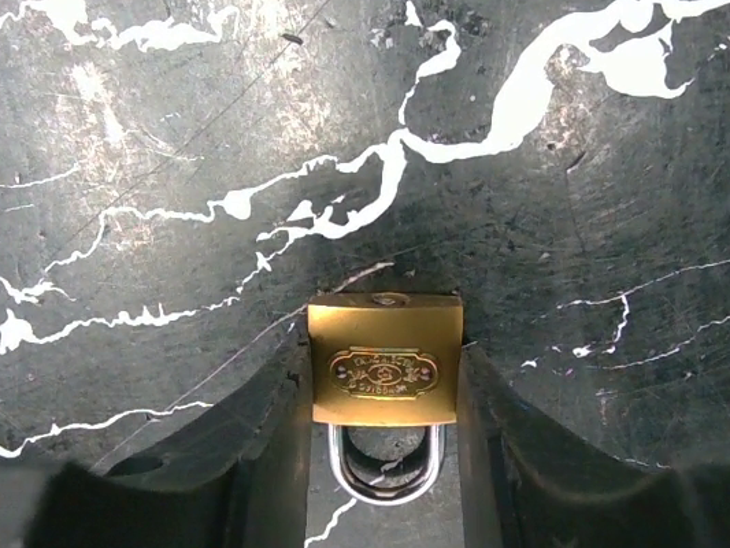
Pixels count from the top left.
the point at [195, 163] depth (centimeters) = 14
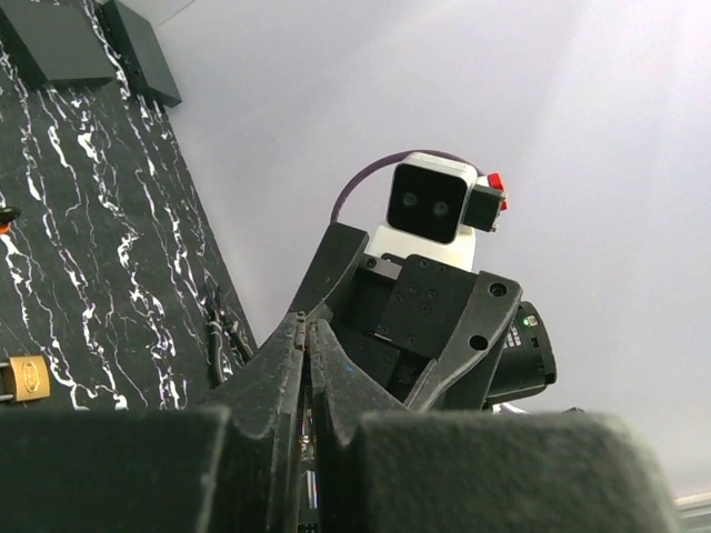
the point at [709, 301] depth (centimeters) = 69
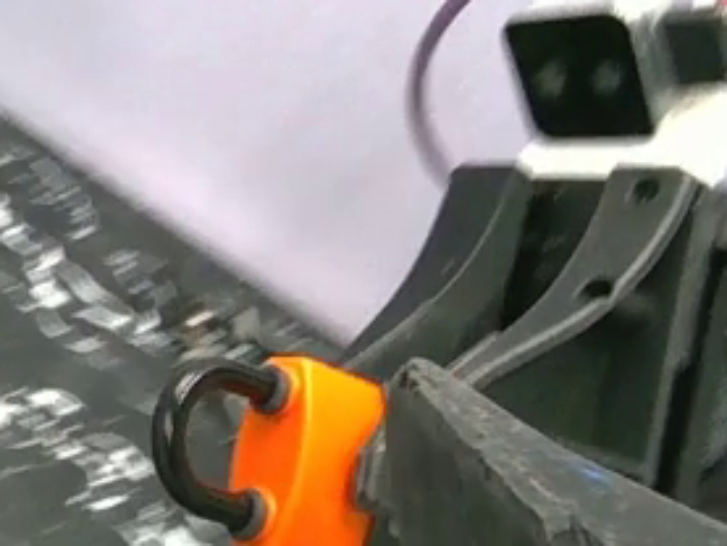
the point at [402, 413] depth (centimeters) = 14
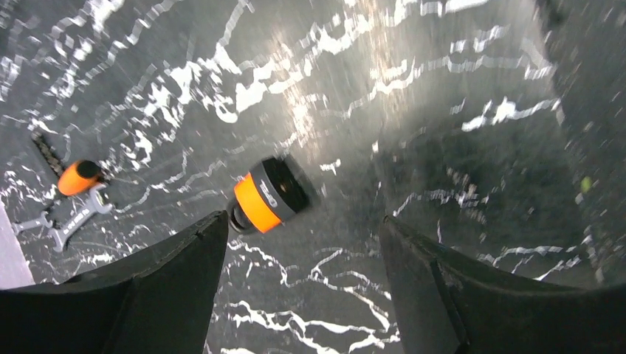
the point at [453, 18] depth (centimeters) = 17
